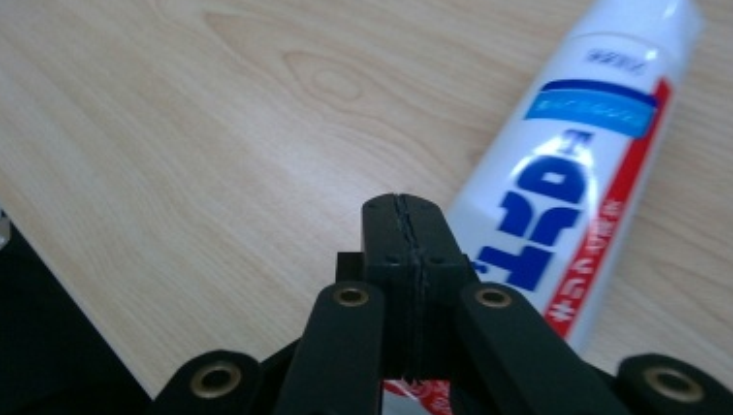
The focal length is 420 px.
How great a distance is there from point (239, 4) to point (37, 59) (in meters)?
0.11

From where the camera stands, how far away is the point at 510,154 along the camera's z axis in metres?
0.13

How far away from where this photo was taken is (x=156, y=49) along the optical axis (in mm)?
209

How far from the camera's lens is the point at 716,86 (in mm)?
155

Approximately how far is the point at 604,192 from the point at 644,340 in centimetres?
4.7

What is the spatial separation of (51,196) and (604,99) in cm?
21.4

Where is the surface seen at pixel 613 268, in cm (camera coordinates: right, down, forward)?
(7.8, 1.9, 13.4)

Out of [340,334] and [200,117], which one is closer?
[340,334]

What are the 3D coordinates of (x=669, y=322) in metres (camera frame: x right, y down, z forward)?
(0.089, 0.034, 0.125)

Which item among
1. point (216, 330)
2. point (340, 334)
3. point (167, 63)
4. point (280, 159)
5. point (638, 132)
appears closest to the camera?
point (340, 334)

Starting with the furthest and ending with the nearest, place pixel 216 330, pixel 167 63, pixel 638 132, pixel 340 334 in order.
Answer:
1. pixel 167 63
2. pixel 216 330
3. pixel 638 132
4. pixel 340 334

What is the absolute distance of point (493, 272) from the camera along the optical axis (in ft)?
0.38

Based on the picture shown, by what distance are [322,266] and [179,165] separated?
0.08 metres

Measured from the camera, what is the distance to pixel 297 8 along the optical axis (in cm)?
20.6

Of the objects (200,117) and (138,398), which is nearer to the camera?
(138,398)

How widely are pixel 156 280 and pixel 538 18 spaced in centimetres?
18.9

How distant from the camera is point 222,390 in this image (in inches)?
2.11

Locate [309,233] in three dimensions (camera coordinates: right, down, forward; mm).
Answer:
(-21, 10, 154)

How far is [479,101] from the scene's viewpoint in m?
0.17

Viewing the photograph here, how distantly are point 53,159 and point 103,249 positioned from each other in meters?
0.06

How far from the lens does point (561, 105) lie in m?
0.12

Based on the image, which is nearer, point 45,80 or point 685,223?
point 685,223

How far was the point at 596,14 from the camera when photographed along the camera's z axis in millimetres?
136
